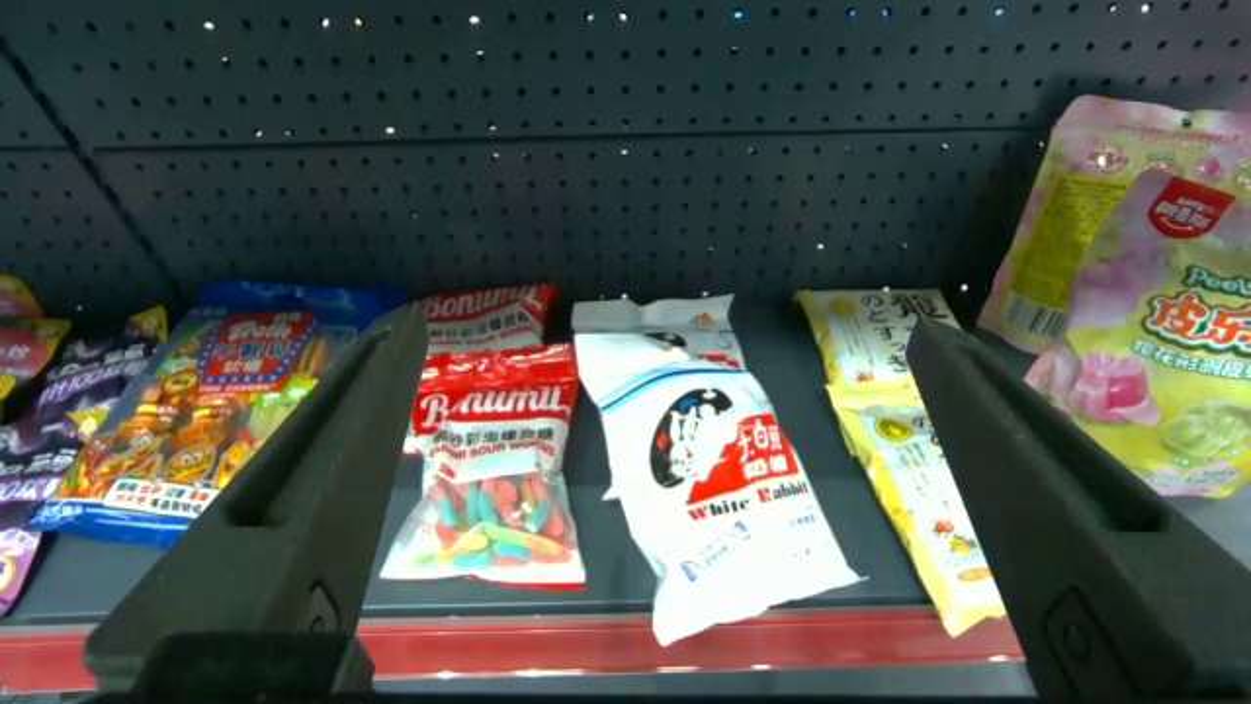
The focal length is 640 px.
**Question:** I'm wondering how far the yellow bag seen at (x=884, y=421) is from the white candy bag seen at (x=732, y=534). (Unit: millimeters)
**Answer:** I get 165 millimeters.

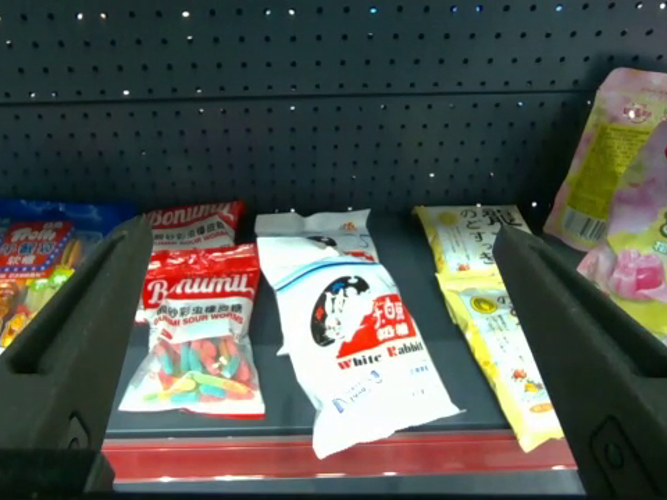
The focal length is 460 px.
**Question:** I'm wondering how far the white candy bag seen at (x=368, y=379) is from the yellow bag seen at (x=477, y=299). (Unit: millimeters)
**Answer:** I get 165 millimeters.

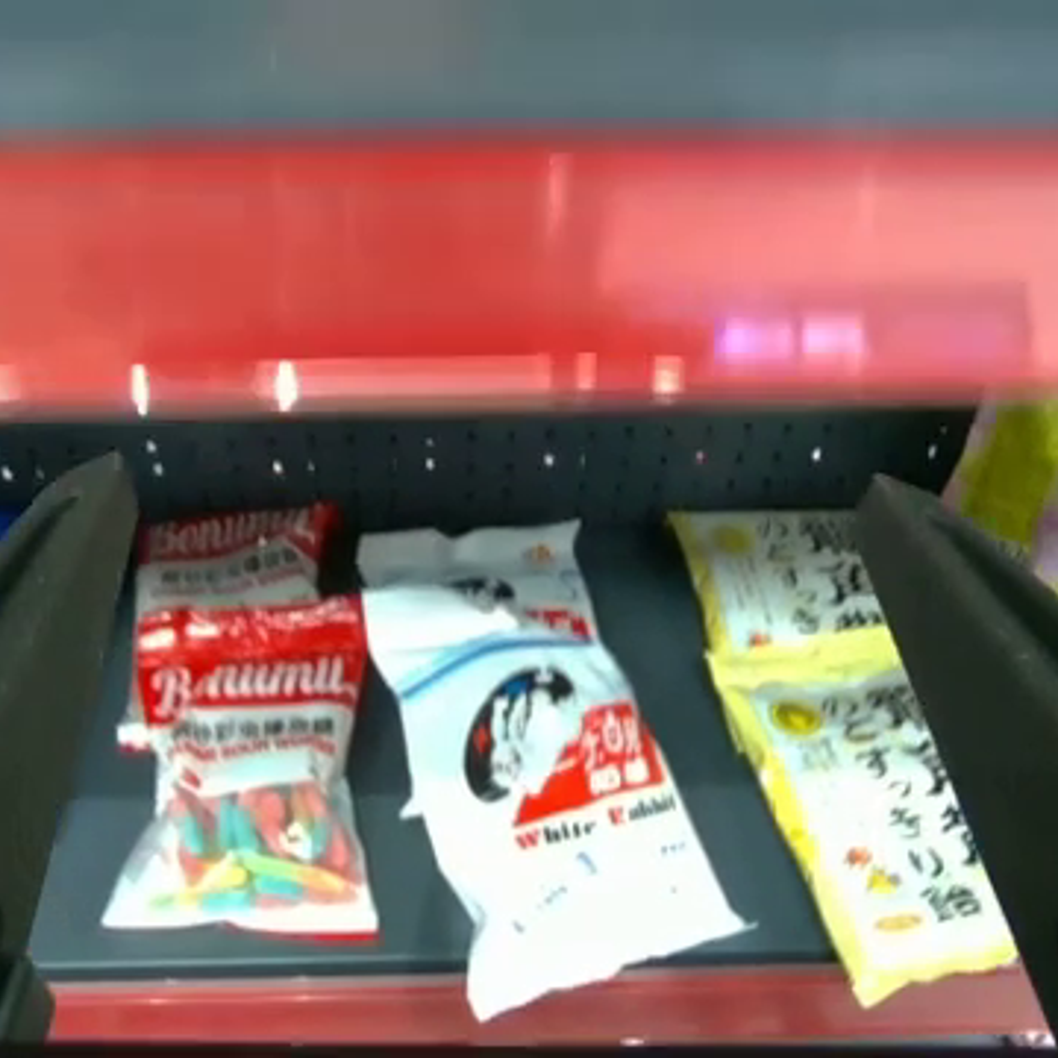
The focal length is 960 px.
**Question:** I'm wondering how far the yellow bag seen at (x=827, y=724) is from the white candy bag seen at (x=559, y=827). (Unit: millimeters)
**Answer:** I get 169 millimeters.

